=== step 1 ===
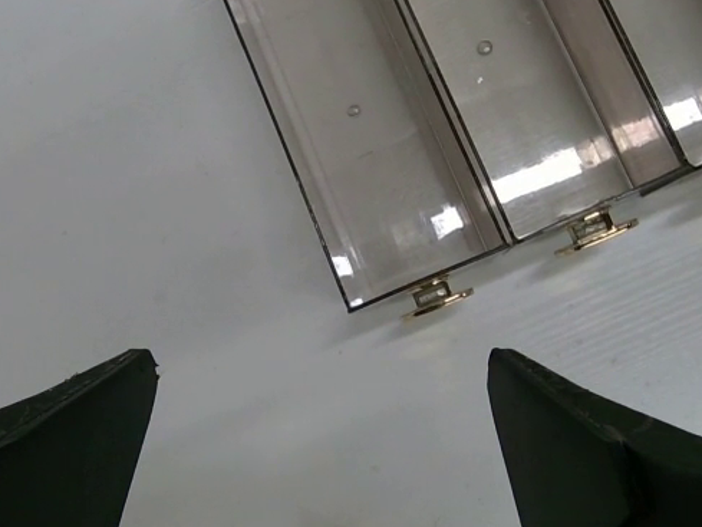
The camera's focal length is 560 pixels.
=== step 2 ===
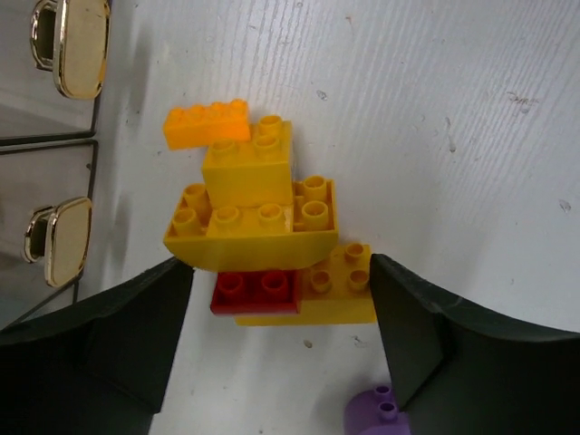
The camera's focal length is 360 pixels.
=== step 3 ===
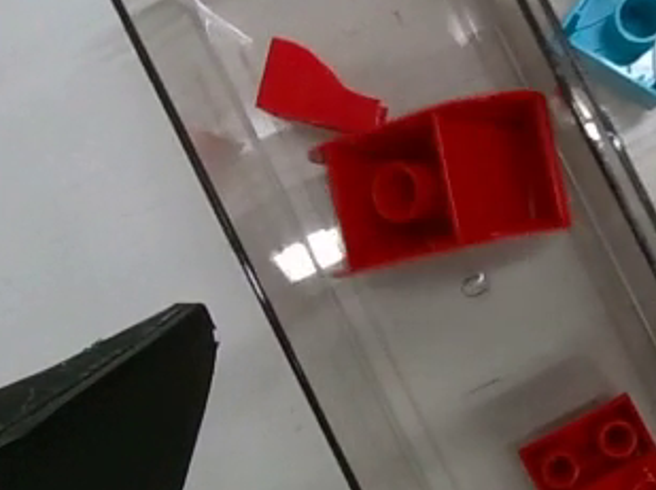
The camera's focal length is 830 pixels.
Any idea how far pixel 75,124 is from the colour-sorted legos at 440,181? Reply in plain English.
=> Approximately 11.0 centimeters.
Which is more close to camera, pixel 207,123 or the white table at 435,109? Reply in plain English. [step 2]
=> That would be pixel 207,123.
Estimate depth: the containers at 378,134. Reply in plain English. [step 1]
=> Around 32.9 centimeters.
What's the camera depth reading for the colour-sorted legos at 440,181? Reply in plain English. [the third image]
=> Approximately 20.3 centimeters.
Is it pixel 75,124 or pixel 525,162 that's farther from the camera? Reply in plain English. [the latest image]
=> That would be pixel 75,124.
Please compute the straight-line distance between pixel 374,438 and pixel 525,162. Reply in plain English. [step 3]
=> 8.4 centimeters
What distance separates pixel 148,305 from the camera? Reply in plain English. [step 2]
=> Its depth is about 10.5 centimeters.
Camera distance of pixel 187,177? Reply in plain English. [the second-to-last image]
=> About 17.3 centimeters from the camera.
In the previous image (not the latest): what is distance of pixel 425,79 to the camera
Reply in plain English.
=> 15.2 centimeters from the camera.
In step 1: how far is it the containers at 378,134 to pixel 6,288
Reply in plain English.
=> I'd say 25.5 centimeters.
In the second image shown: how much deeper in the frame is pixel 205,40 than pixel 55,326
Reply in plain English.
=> Just about 8.0 centimeters.
